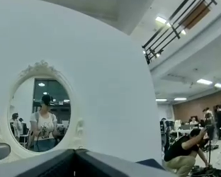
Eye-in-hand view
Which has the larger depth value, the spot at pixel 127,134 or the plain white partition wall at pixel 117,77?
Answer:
plain white partition wall at pixel 117,77
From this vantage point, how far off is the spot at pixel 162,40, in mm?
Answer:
3545
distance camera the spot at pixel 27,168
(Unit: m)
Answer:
0.048
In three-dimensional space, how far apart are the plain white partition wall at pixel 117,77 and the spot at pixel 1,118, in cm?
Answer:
97.8
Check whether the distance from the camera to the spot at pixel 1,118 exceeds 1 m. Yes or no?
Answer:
No.
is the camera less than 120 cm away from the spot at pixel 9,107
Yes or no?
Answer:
Yes.
